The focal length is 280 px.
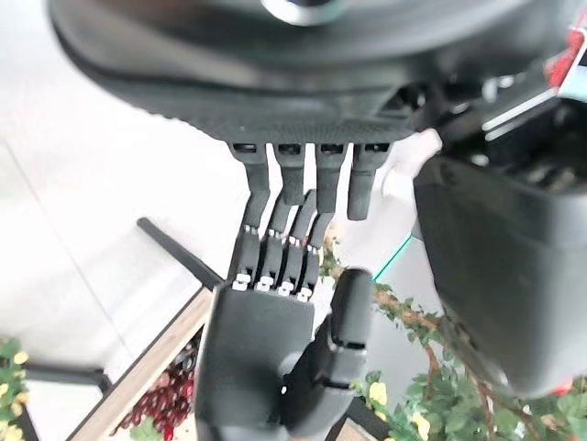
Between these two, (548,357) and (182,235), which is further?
(182,235)

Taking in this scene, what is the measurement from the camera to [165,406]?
0.55 m

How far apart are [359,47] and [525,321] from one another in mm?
68

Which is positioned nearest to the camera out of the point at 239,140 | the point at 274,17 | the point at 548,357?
the point at 274,17

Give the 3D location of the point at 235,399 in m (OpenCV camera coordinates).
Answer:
(-0.046, 0.110, 0.182)

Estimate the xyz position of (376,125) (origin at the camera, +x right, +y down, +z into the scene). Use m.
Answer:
(0.019, -0.028, 0.074)

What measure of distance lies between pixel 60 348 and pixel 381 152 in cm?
101.5

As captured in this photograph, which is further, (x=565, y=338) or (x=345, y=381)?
(x=345, y=381)

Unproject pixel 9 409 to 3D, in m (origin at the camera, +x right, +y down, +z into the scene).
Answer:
(-0.592, 0.358, 0.537)

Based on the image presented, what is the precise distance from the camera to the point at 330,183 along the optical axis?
148 millimetres

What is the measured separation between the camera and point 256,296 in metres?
0.20

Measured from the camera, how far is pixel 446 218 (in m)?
0.07

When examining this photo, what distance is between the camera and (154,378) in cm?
50.7

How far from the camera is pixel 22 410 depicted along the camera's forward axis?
0.55 metres

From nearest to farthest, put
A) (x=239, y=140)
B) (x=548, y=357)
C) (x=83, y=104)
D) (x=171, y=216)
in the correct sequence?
(x=548, y=357) → (x=239, y=140) → (x=83, y=104) → (x=171, y=216)

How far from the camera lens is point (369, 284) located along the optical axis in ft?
0.52

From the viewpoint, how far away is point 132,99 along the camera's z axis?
0.06m

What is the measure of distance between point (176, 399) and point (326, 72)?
0.68m

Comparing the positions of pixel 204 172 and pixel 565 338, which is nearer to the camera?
pixel 565 338

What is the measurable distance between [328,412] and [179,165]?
78.6 cm

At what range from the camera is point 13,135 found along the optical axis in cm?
49.7

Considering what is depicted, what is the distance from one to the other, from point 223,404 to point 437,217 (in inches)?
7.12

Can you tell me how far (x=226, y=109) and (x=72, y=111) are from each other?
0.69 meters
